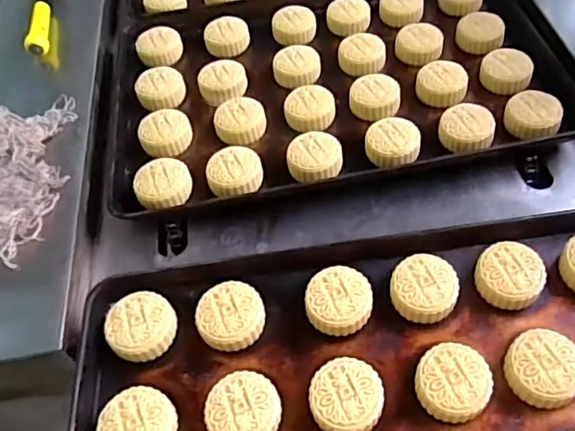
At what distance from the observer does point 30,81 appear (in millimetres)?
835

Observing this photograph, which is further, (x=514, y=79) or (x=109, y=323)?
(x=514, y=79)

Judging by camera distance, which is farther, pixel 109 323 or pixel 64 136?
pixel 64 136

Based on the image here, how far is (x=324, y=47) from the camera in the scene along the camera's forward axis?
0.851 meters

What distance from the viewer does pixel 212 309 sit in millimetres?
569

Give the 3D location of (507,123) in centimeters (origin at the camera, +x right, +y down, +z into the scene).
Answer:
(27.4, -11.5, 69.0)

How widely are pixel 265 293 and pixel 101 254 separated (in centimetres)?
23.9

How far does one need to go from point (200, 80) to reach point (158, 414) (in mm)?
468

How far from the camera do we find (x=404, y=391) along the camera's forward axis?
528 millimetres

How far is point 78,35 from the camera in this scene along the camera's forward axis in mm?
898

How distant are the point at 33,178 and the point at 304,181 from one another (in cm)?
31.4

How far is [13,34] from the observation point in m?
0.914

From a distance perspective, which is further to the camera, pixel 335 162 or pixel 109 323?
pixel 335 162

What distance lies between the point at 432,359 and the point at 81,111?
56.3cm

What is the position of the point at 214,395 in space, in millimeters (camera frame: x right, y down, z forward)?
(-65, 163, 518)

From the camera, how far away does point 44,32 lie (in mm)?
867

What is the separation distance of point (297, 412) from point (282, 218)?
0.797 ft

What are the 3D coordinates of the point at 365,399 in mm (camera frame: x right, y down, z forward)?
(69, 163, 500)

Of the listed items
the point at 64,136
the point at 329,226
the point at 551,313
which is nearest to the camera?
the point at 551,313

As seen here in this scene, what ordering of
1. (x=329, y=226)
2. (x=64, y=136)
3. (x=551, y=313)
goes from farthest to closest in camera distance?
(x=64, y=136), (x=329, y=226), (x=551, y=313)

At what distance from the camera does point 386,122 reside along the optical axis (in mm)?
694

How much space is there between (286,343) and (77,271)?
9.81 inches

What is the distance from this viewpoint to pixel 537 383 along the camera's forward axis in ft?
1.609
